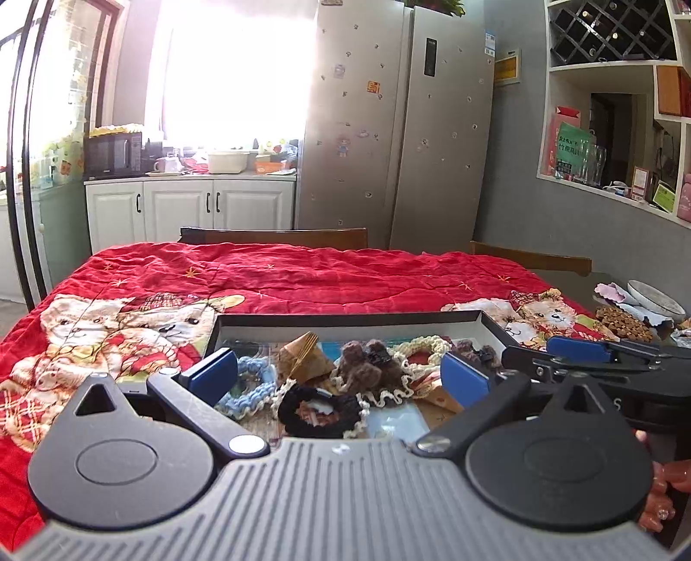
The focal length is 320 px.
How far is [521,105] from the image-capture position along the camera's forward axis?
122.2cm

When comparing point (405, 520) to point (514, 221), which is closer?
point (405, 520)

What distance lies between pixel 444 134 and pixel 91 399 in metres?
1.581

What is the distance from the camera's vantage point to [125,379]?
0.250 metres

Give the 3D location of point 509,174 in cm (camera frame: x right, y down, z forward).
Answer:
(81.6, -48.5, 136.3)

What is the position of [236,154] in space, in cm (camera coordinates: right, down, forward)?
(-61.2, -69.4, 169.6)

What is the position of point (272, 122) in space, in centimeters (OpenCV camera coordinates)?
(-46.8, -102.6, 196.5)

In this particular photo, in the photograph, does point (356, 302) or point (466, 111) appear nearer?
point (356, 302)

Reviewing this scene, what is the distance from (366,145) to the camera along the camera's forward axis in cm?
134.4

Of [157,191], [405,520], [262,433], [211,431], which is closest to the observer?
[405,520]

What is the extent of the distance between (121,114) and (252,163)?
3.706 ft

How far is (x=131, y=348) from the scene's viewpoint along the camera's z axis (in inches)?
11.52

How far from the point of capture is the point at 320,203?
141.3 cm

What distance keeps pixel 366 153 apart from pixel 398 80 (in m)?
0.382

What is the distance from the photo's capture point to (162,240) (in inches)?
66.27

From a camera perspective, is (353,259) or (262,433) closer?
(262,433)

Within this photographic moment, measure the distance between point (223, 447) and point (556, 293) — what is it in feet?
2.100

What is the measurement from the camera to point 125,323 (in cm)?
33.4

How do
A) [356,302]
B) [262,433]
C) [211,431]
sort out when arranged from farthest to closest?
[356,302]
[262,433]
[211,431]

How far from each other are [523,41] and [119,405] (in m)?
1.852

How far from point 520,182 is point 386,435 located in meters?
1.437

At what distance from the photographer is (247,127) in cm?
195.3

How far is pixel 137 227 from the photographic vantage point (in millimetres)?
1628
